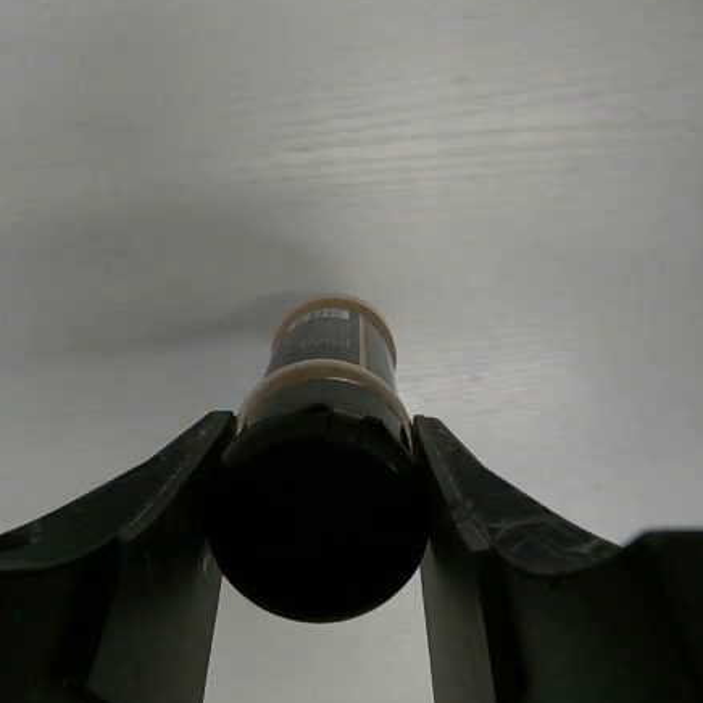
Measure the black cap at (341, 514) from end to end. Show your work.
Physical size ≈ 3.7 cm
Edge pixels: (207, 514), (428, 514)
Size in the image = 428 - 207 = 221 px
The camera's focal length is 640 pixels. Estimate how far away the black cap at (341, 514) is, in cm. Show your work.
Depth = focal length · physical size / size in the image = 640 · 3.7 / 221 = 10.7 cm
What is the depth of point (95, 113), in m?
0.23
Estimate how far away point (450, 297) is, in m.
0.26
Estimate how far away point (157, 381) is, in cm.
25.7
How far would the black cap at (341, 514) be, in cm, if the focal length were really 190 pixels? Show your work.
Depth = focal length · physical size / size in the image = 190 · 3.7 / 221 = 3.2 cm
